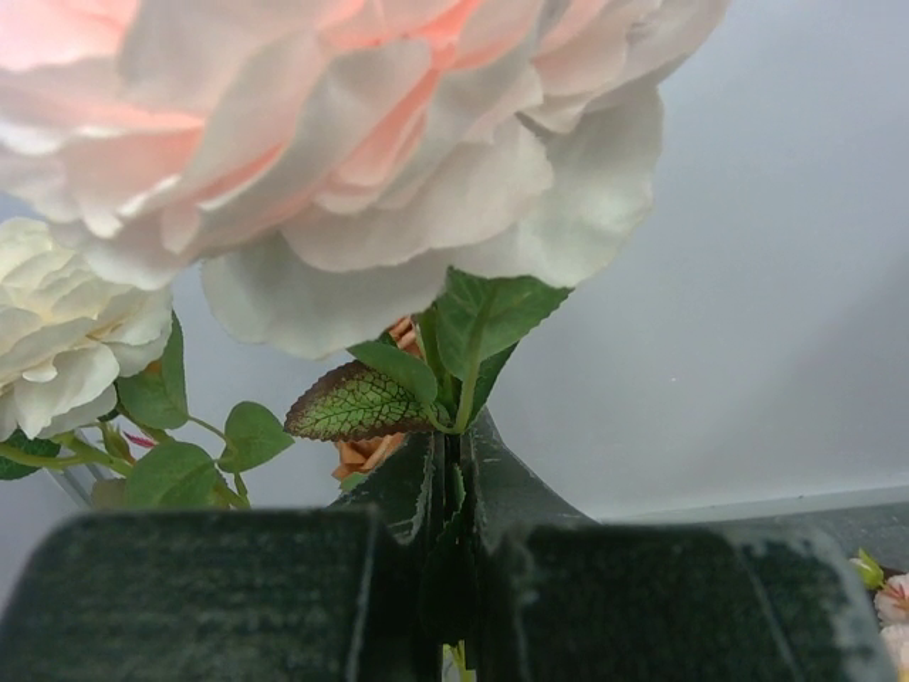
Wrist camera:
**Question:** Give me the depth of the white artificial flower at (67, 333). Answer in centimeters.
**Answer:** The distance from the camera to the white artificial flower at (67, 333) is 15.6 centimeters.

